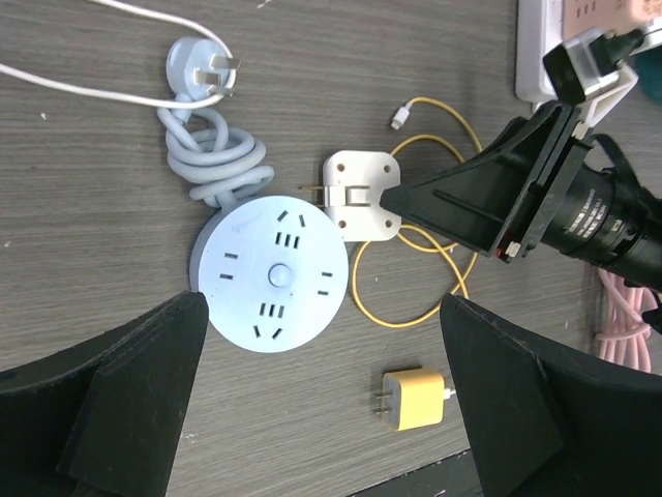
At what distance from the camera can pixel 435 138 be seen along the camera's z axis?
1.112 ft

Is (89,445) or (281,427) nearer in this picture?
(89,445)

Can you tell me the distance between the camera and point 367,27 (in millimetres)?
307

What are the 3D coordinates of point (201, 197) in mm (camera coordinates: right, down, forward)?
(-77, -31, 238)

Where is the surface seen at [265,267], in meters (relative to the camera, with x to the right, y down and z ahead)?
(-0.041, 0.010, 0.250)

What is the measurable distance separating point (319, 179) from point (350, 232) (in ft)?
0.149

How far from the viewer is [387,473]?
0.339 meters

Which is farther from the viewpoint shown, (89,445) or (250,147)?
(250,147)

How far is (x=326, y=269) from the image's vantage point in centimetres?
27.0

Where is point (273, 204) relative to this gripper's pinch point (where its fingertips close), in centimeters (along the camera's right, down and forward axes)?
(-3.2, -4.6, 10.0)

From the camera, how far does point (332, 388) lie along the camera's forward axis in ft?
1.021

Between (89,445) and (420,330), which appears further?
(420,330)

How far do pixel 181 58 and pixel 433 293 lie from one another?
25.7cm

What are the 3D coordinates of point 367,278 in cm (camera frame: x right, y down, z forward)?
(2.8, 2.1, 31.9)

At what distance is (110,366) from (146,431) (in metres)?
0.026

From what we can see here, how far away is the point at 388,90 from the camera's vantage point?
318 mm

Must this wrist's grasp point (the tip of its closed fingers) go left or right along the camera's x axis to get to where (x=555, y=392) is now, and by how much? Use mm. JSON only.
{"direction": "right", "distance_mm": 44}

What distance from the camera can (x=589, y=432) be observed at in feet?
0.210

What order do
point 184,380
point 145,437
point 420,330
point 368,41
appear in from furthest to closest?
point 420,330, point 368,41, point 184,380, point 145,437

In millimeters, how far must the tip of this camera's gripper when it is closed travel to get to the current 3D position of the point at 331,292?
124

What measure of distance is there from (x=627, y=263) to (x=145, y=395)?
0.945 ft

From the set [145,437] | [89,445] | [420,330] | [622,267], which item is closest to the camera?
[89,445]

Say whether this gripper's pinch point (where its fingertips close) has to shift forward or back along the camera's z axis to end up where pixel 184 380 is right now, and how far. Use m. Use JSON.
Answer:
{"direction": "back", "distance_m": 0.024}

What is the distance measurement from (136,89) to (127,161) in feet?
0.140

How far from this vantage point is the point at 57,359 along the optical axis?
83mm

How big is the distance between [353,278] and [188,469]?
0.173 metres

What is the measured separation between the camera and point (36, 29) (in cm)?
21.7
